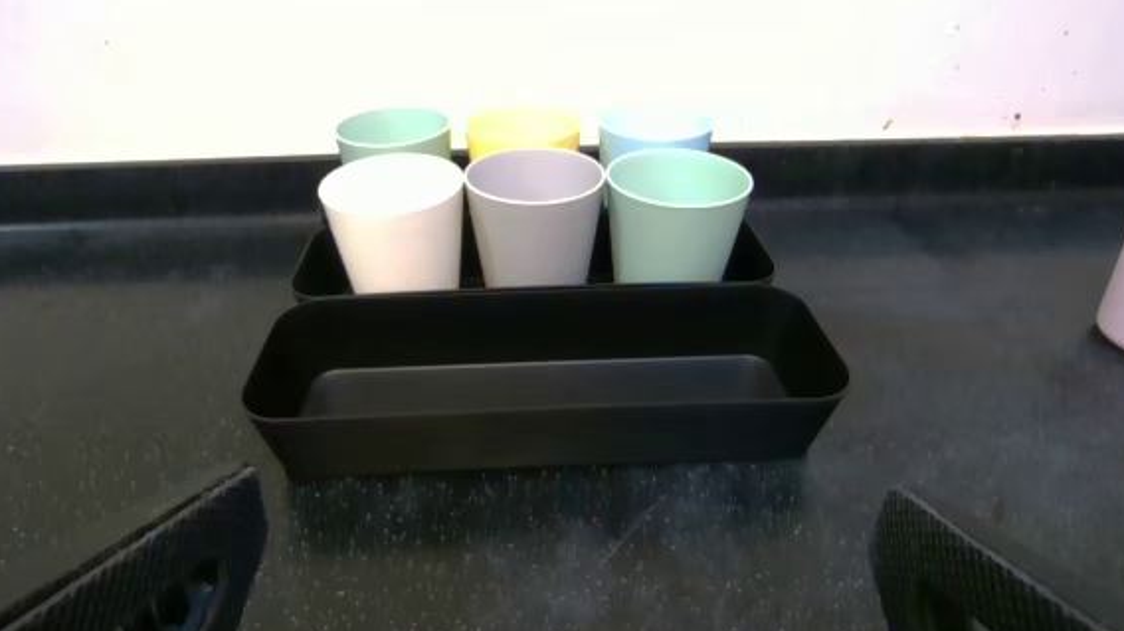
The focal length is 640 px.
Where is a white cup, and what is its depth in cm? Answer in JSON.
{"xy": [404, 184], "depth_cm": 36.1}
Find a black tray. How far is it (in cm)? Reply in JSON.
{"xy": [576, 374], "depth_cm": 34.2}
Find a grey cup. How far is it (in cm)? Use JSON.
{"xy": [533, 186], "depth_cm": 38.1}
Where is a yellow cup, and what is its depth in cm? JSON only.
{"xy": [537, 125], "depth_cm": 41.5}
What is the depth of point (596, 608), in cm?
23.4
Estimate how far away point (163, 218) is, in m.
0.473
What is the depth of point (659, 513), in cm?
27.0
